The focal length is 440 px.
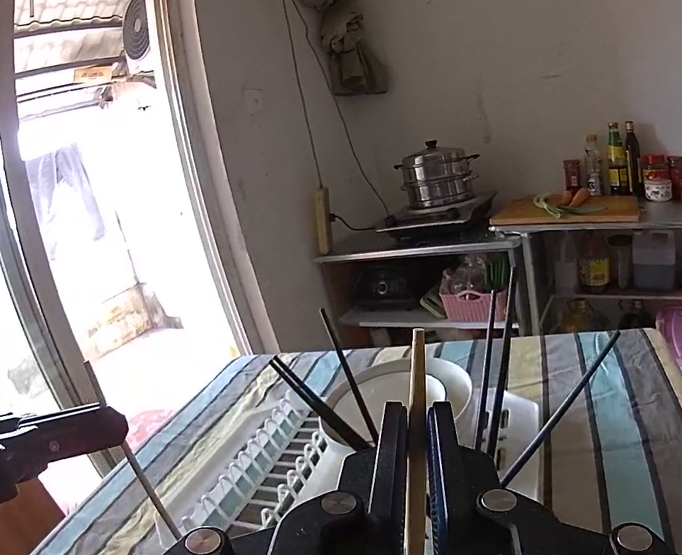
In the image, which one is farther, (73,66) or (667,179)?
(73,66)

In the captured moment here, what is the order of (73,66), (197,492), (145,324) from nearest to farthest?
(197,492) → (73,66) → (145,324)

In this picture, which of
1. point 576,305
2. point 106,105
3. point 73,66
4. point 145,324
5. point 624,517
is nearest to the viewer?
point 624,517

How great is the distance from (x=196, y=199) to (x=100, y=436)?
127.3cm

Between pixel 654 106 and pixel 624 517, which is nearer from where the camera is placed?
pixel 624 517

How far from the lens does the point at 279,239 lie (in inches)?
56.86

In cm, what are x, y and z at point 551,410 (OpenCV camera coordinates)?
(23.1, 14.8, 42.8)

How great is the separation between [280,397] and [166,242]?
105.06 inches

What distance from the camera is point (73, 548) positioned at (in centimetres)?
38.4

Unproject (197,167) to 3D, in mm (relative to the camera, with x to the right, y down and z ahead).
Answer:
(-461, -346, 1300)

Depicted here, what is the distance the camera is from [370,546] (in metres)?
0.067

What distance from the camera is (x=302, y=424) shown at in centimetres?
54.2

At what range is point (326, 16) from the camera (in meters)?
1.584

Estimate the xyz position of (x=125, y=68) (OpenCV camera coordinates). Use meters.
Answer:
(-1.632, -1.526, 2.661)

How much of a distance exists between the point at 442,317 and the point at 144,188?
2441 mm

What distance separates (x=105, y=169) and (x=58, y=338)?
2.140 metres

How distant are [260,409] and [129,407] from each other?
2251mm

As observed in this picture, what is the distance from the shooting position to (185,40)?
1.203 m

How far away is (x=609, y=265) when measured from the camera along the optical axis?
4.263 feet

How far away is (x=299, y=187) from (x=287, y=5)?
2.374 ft

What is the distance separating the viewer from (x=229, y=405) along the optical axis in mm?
656

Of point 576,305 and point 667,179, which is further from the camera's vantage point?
point 576,305

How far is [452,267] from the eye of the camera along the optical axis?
1.423 m
